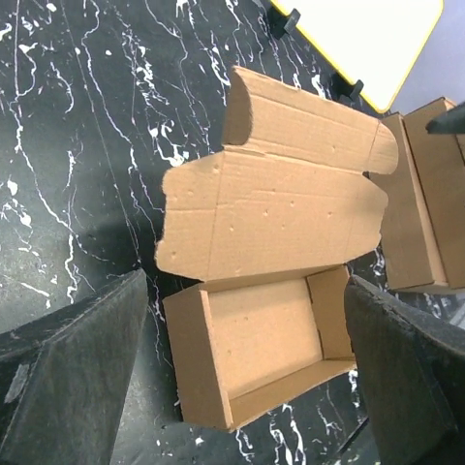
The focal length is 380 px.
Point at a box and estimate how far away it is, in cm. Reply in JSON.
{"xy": [268, 215], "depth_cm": 28.3}
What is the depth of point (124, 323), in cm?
12.3
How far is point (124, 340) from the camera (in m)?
0.123
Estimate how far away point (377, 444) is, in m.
0.109
